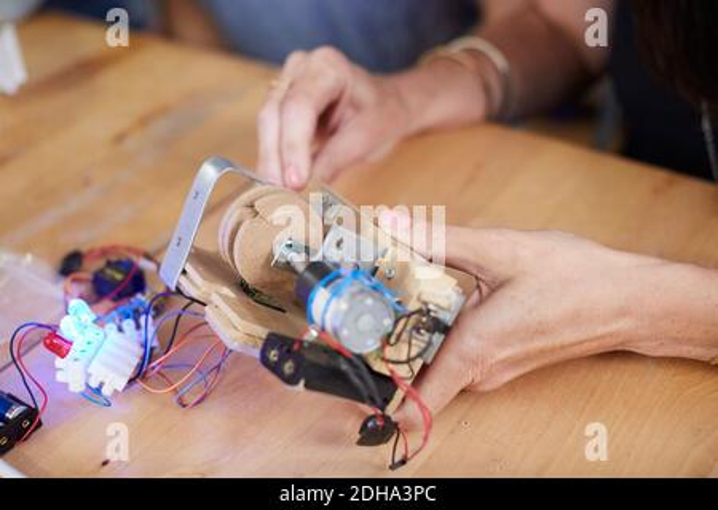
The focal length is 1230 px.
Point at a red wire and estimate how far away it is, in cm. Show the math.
Position in the image: (420, 407)
Endpoints: (385, 343), (423, 448)
Apparent size = √((423 - 385)² + (448 - 343)²) = 112 px
True size ≈ 4.6 cm
Depth = focal length · true size / apparent size = 1230 · 4.6 / 112 = 50.5 cm
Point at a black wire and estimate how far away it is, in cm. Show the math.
Position in the image: (16, 362)
Endpoints: (24, 324), (35, 408)
Apparent size = √((35 - 24)² + (408 - 324)²) = 85 px
True size ≈ 3.8 cm
Depth = focal length · true size / apparent size = 1230 · 3.8 / 85 = 55.0 cm
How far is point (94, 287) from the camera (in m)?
0.603
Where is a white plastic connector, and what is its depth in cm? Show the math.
Position in the image: (99, 351)
Endpoints: (61, 333), (139, 360)
Apparent size = √((139 - 61)² + (360 - 333)²) = 83 px
True size ≈ 3.6 cm
Depth = focal length · true size / apparent size = 1230 · 3.6 / 83 = 53.3 cm
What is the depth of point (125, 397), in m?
0.546
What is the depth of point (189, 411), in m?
0.537
